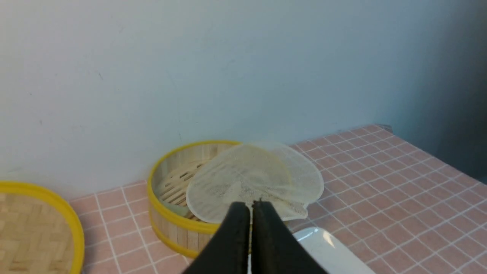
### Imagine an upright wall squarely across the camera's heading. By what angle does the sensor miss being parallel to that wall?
29°

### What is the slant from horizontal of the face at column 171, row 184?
5°

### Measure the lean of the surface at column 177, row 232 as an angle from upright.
1°

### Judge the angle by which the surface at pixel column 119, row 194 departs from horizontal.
0°

